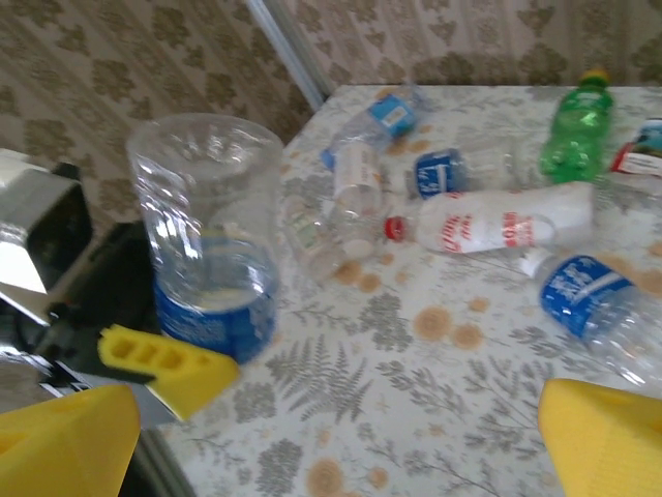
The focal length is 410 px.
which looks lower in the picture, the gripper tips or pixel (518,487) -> pixel (518,487)
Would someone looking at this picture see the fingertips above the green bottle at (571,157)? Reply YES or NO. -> NO
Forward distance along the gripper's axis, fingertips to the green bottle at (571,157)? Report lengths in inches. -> 14 inches
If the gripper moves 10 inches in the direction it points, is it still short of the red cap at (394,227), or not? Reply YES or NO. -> YES
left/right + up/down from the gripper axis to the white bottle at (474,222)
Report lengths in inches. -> 6 inches right, then 4 inches down
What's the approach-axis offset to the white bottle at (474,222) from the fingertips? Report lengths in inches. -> 13 inches
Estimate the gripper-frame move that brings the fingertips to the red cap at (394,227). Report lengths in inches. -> 3 inches right, then 5 inches down, then 16 inches forward
